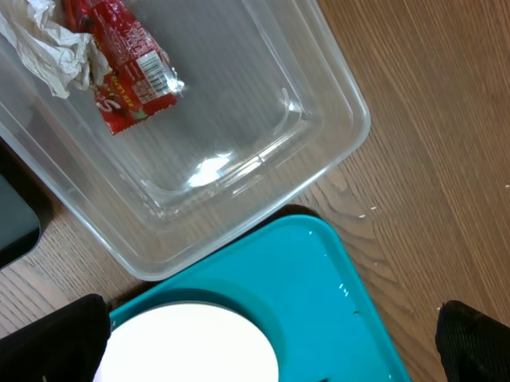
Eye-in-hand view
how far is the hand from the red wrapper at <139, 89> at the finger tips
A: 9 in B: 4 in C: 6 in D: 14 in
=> A
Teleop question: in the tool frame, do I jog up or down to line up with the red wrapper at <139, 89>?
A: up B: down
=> A
